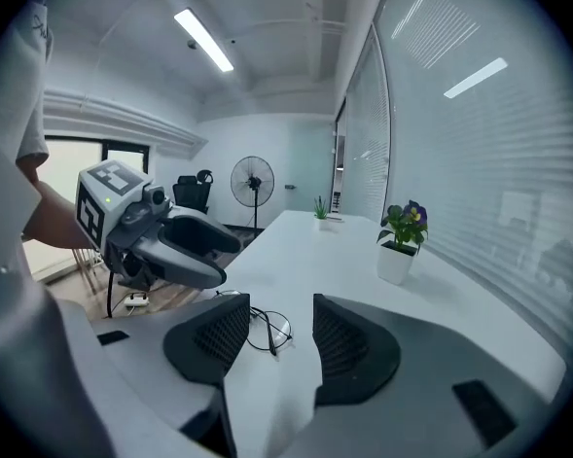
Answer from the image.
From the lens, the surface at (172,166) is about 245.9 cm away.
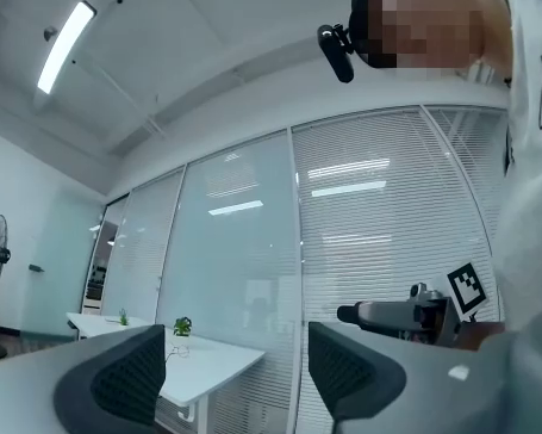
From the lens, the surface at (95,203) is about 219.7 cm away.
